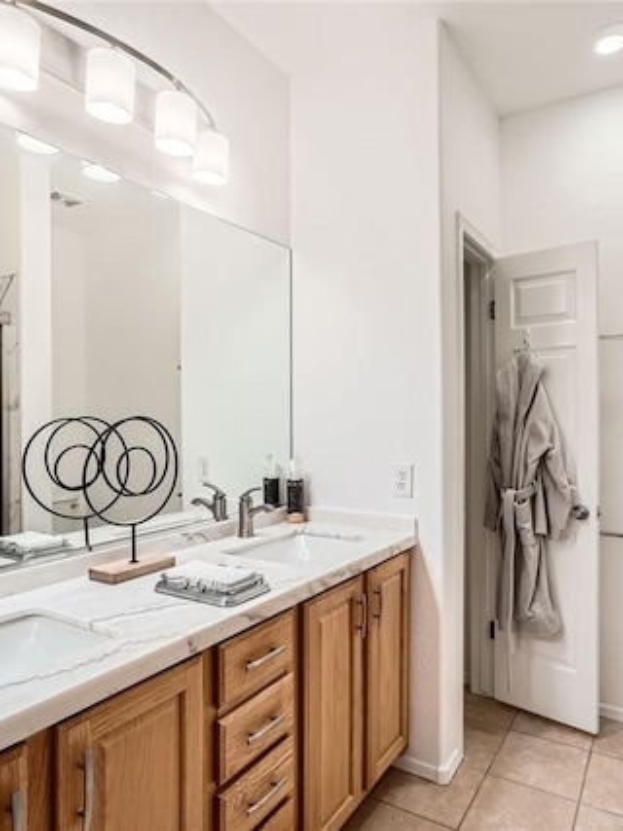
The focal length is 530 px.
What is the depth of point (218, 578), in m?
1.29
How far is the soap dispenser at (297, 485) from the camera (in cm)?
214.5
